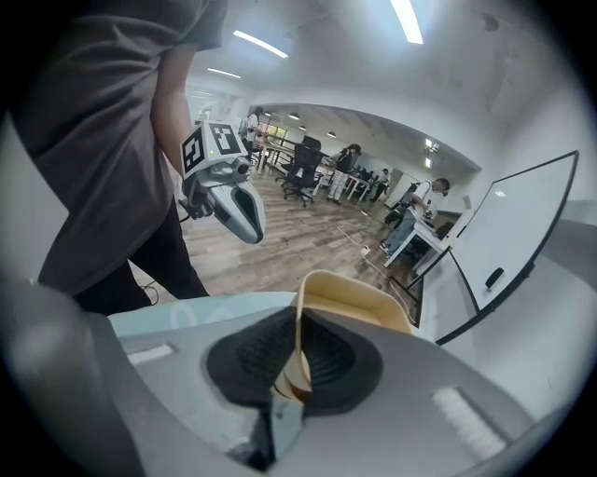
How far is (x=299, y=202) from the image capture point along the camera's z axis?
2.719m

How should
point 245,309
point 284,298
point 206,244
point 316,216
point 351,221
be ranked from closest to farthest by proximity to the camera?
point 245,309 → point 284,298 → point 206,244 → point 316,216 → point 351,221

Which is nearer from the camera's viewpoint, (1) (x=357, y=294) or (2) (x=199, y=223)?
(1) (x=357, y=294)

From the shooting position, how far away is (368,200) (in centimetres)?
516.9

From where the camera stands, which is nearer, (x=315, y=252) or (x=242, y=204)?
(x=242, y=204)

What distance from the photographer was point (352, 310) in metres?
0.163

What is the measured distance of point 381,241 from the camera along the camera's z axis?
2.741m

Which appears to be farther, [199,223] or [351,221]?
[351,221]

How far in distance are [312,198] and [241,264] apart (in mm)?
2238

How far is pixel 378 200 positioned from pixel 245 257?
5309 mm

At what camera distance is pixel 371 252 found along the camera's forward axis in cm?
220.8

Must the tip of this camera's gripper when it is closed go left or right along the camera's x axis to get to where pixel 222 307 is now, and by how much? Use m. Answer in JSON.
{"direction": "left", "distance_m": 0.119}

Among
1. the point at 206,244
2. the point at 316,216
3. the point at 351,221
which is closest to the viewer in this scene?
the point at 206,244

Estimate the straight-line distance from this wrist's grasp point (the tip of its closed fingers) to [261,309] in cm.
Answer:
14.8

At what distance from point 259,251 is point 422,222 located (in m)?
2.584

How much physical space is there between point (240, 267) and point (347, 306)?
45.35 inches

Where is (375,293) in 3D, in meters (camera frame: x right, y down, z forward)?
(0.097, 0.070, 0.161)

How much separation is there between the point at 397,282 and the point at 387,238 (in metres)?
1.092

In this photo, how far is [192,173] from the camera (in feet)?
0.504

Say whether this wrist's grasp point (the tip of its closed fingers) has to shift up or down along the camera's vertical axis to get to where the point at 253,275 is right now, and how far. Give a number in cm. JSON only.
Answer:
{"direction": "down", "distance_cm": 25.9}

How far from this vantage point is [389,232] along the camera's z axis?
11.357 ft

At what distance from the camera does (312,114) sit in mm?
4243

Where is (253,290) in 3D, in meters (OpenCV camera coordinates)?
(-0.370, 0.407, 1.040)

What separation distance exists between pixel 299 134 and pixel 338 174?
2.866 m

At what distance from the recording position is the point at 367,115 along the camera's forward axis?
3.564m

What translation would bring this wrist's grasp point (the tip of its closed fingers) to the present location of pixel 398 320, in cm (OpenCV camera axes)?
(14.3, 6.0, 4.7)

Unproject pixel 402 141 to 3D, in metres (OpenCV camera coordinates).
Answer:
(3.465, -3.313, 3.555)
